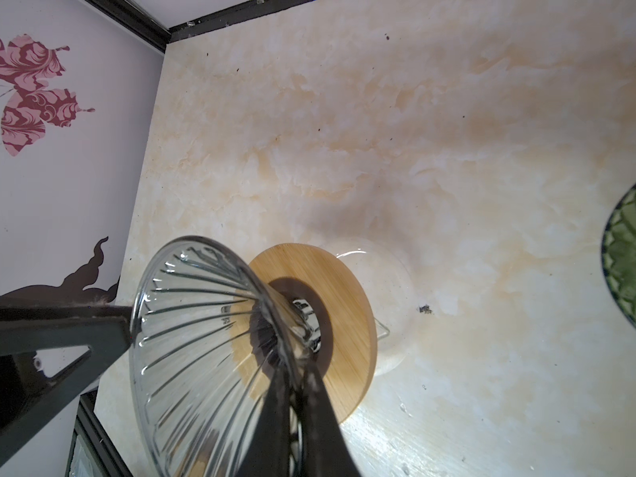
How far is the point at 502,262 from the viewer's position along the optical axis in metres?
0.22

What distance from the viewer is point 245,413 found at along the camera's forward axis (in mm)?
138

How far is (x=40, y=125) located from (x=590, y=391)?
2.385 feet

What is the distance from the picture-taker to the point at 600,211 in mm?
194

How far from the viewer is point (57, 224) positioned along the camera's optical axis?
0.45 meters

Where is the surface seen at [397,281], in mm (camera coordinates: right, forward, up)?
(70, 252, -36)

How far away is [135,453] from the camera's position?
43.4cm

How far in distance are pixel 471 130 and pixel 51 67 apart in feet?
2.04

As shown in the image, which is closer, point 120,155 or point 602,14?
point 602,14

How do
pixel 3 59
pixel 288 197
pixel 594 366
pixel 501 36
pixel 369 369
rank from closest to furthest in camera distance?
pixel 369 369
pixel 594 366
pixel 501 36
pixel 288 197
pixel 3 59

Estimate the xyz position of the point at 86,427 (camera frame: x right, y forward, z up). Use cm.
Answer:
(-48.0, 52.6, -36.5)

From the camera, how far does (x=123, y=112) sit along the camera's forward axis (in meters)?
0.49

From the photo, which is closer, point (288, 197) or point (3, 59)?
point (288, 197)

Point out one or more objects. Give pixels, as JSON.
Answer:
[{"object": "dripper", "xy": [194, 322]}]

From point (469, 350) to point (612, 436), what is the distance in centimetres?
8.0

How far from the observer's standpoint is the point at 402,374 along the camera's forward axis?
0.25m

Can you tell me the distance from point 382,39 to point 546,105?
156 millimetres

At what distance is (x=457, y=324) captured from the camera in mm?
228
